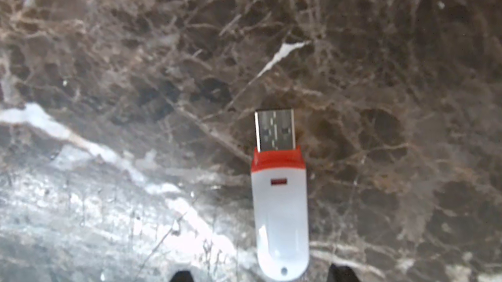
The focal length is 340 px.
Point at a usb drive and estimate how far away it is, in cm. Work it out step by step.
Position in the image: (279, 176)
Edges: (275, 109), (283, 280)
Size in the image = sqrt((283 - 275)^2 + (280 - 109)^2) = 171 px
True size ≈ 5.5 cm
Depth = focal length * true size / size in the image = 340 * 5.5 / 171 = 10.9 cm
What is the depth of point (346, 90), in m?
0.11
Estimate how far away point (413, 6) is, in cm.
10.3
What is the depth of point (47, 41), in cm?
10.7
